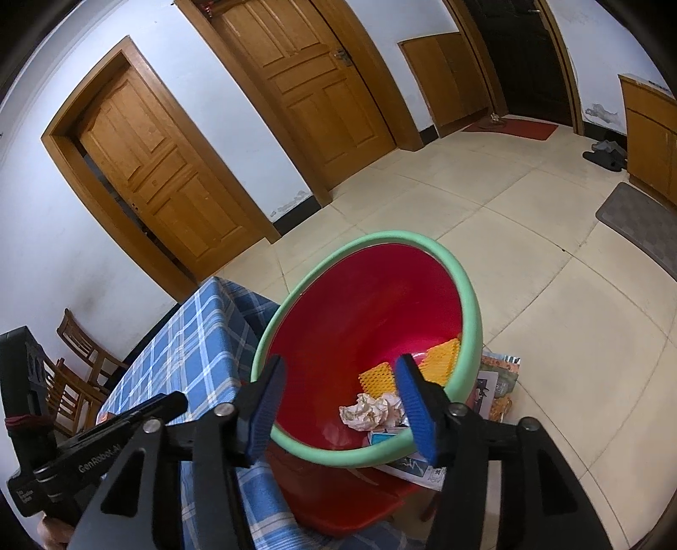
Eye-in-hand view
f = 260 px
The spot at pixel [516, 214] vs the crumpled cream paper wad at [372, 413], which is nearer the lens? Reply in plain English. Comparing the spot at pixel [516, 214] and the crumpled cream paper wad at [372, 413], the smaller distance from the camera belongs to the crumpled cream paper wad at [372, 413].
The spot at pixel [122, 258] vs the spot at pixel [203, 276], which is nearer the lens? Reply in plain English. Comparing the spot at pixel [122, 258] and the spot at pixel [203, 276], the smaller distance from the camera belongs to the spot at pixel [122, 258].
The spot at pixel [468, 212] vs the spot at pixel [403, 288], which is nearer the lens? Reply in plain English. Comparing the spot at pixel [468, 212] and the spot at pixel [403, 288], the smaller distance from the camera belongs to the spot at pixel [403, 288].
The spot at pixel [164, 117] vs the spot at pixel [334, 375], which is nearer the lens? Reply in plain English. Comparing the spot at pixel [164, 117] and the spot at pixel [334, 375], the smaller distance from the camera belongs to the spot at pixel [334, 375].
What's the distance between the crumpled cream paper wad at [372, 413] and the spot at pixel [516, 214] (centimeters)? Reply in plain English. In the real scene, the crumpled cream paper wad at [372, 413] and the spot at pixel [516, 214] are separated by 104.4 centimetres, point to point.
